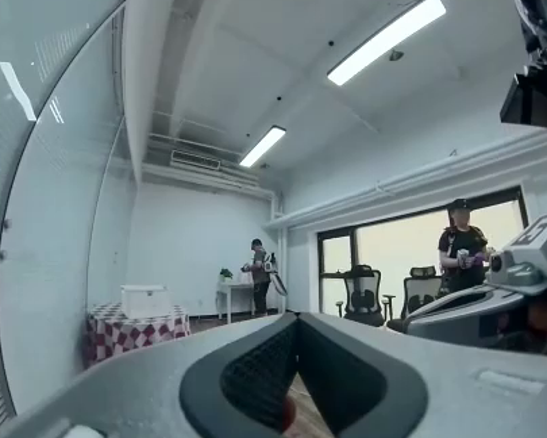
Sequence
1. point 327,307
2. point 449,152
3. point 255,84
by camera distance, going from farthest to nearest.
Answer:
point 327,307 > point 255,84 > point 449,152

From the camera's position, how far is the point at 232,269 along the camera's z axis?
422.3 centimetres

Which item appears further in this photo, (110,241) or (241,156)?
(241,156)

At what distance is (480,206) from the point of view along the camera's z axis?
1849mm

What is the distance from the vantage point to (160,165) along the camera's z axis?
11.300 ft

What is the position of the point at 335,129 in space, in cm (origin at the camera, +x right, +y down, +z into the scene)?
(102.9, -153.3, 317.2)

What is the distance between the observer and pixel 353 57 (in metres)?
1.478

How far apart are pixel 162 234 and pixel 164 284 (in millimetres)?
921

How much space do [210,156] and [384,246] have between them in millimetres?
3380

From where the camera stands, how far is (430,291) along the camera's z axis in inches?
75.90

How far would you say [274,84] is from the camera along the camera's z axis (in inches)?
97.22

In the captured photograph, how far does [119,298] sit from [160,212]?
5.440ft

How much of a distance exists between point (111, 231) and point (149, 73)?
1763mm

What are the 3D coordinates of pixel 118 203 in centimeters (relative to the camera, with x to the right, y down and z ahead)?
(-184.6, -18.0, 214.6)

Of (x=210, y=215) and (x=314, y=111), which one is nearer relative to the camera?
(x=314, y=111)

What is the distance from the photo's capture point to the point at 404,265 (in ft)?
8.456

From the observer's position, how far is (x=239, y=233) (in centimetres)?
443.2

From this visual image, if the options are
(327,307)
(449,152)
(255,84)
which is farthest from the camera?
(327,307)

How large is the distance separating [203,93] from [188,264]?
2.966 metres

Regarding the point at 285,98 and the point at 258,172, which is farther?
the point at 258,172

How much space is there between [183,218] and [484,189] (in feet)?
15.626

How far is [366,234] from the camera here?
3.249 metres

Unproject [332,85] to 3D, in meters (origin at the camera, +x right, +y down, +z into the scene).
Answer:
(0.758, -1.787, 2.353)
